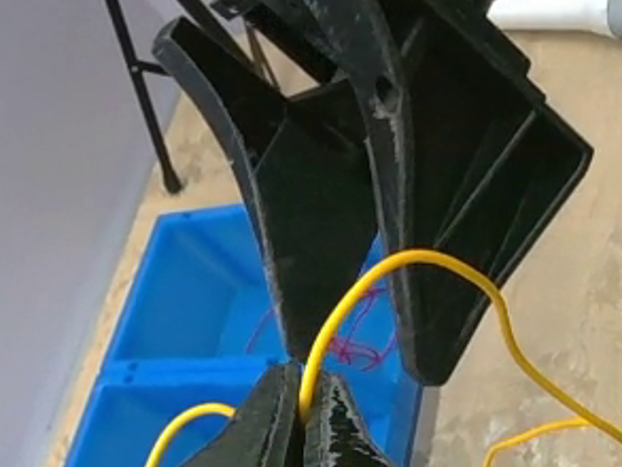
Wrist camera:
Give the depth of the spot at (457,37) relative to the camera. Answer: 21.0 cm
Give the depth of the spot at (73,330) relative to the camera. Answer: 90.1 cm
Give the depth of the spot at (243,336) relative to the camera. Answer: 75.4 cm
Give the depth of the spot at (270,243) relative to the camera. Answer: 27.6 cm
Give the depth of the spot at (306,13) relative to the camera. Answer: 23.7 cm
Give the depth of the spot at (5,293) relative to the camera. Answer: 84.4 cm
